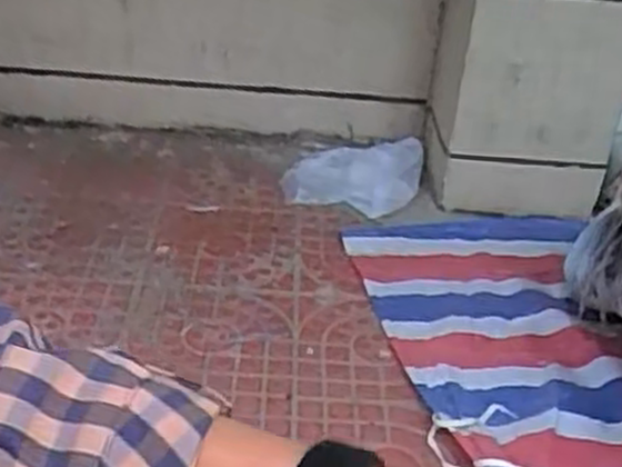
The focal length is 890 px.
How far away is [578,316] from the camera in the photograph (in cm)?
136.0

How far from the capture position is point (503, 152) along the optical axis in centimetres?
152.8

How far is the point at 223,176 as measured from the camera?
172.3 cm

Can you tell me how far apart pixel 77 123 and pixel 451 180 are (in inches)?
29.79

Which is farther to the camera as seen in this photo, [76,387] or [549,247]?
[549,247]

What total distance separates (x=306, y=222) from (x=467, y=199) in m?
0.293

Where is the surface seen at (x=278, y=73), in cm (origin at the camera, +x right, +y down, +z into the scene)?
(-5.9, -29.0, 163.9)

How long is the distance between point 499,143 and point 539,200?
13.8cm

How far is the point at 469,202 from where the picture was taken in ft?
5.233

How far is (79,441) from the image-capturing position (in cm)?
26.5

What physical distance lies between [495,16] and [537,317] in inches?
18.39

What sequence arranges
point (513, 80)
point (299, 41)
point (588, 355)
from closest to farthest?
point (588, 355) < point (513, 80) < point (299, 41)

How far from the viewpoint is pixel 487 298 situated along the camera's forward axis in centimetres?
140.4

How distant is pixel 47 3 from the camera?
1.696m

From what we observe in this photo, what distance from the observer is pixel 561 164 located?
4.989ft

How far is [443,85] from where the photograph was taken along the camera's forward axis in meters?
1.583

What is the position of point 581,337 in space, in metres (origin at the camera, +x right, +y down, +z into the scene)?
(0.403, 0.155, 1.300)

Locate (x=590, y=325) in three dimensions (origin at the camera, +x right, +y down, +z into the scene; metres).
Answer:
(0.427, 0.140, 1.333)

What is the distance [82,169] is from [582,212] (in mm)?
913

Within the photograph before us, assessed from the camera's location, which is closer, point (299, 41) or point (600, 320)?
point (600, 320)

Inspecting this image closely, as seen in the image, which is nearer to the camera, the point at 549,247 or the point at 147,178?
the point at 549,247

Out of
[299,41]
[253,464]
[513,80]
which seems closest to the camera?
[253,464]

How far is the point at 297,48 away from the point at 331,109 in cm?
19.0
